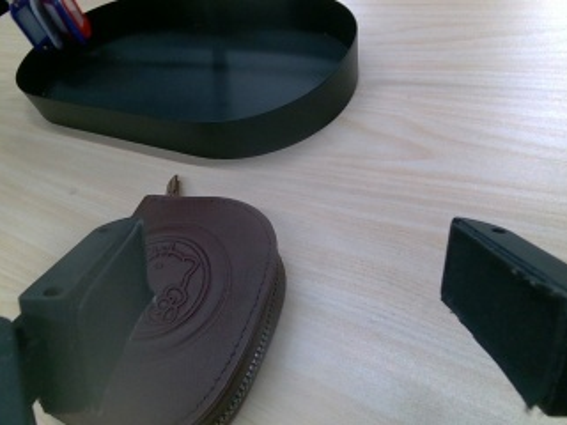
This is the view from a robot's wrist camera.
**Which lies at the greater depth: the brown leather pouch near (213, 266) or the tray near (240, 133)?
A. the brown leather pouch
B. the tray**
B

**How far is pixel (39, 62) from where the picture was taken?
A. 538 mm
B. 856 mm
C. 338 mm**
C

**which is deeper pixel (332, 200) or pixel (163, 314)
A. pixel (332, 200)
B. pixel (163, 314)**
A

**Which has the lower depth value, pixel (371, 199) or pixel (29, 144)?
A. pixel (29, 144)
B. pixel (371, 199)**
B

